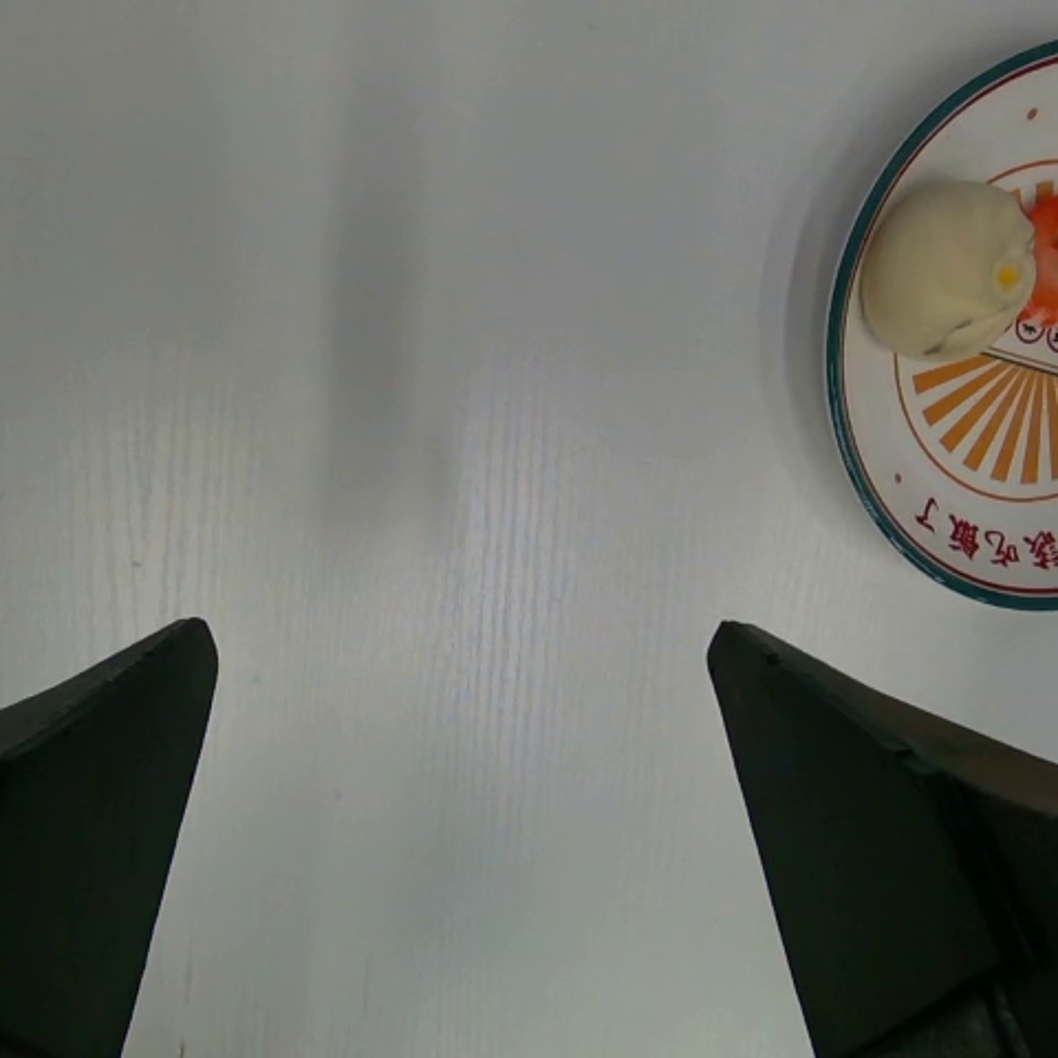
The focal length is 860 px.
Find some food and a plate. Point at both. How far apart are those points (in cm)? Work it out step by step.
Food: at (948, 263), depth ≈ 26.9 cm
Plate: at (1017, 468), depth ≈ 32.8 cm
Gap in the image plane ≈ 8.4 cm
Depth gap = 32.8 − 26.9 = 5.9 cm
Distance = √(gap in the image plane² + depth gap²) = √(8.4² + 5.9²) = 10.3 cm
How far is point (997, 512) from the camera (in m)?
0.327
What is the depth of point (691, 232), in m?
0.296
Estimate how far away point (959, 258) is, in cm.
26.8
